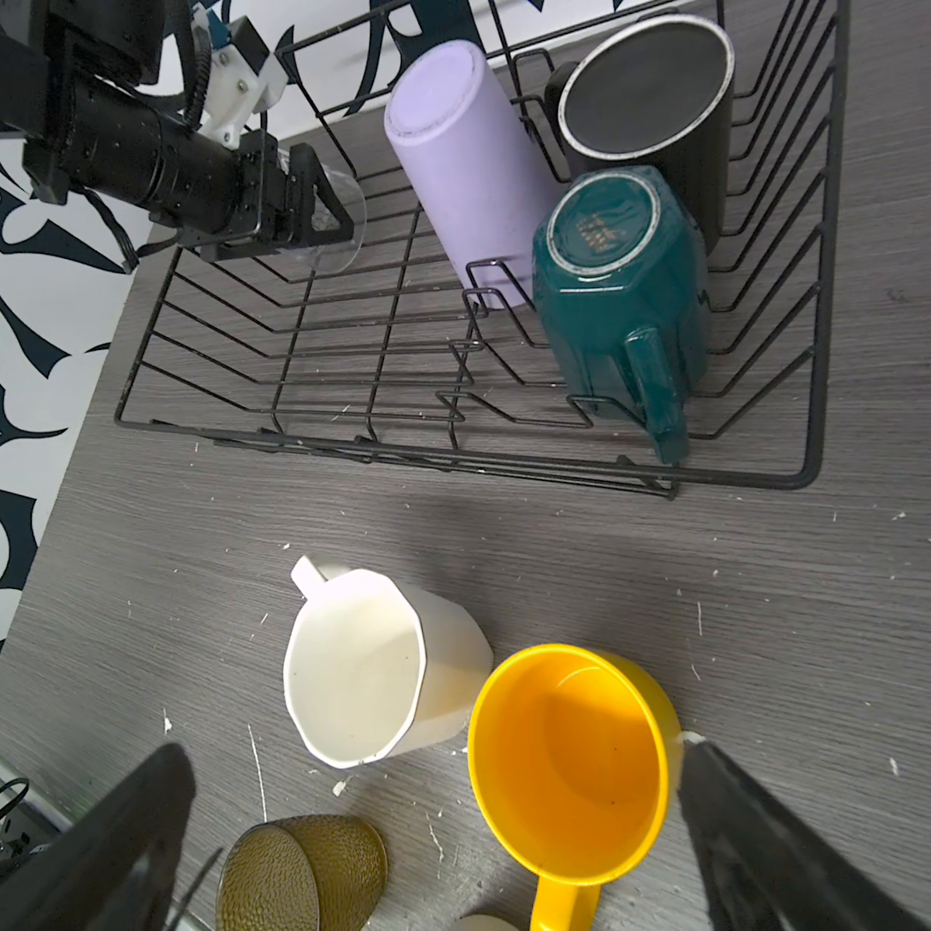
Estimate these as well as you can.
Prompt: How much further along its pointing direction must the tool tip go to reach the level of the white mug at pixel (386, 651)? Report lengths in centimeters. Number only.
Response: 18

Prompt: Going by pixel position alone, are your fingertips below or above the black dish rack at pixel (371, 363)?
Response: below

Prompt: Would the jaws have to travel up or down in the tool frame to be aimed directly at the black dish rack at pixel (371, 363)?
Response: down

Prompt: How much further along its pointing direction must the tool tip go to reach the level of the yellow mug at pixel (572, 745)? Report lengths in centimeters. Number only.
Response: 14

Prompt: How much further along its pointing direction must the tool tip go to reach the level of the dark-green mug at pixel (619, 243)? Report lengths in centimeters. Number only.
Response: 17

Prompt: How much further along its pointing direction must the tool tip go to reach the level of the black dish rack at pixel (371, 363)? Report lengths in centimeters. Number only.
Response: 38

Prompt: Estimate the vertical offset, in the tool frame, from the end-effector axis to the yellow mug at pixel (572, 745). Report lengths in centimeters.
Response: down 17

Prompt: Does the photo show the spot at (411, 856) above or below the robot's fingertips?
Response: below

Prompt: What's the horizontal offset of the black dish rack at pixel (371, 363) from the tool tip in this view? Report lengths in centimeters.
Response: left 7

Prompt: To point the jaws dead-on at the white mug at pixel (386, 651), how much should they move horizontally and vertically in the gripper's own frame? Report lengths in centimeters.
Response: left 4; down 15

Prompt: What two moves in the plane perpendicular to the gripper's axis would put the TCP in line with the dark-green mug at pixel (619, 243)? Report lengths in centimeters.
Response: right 7; up 7

